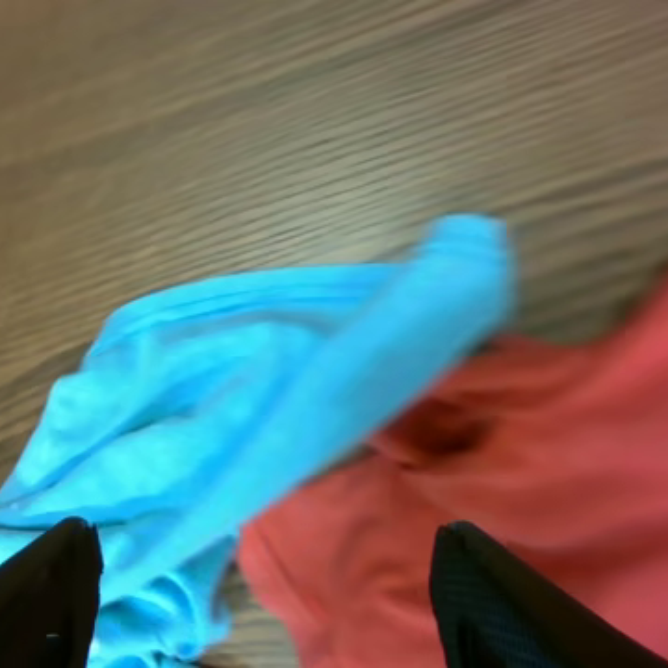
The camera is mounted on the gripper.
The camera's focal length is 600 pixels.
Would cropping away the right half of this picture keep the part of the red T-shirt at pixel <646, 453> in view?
no
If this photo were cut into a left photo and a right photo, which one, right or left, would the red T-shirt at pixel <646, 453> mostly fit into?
right
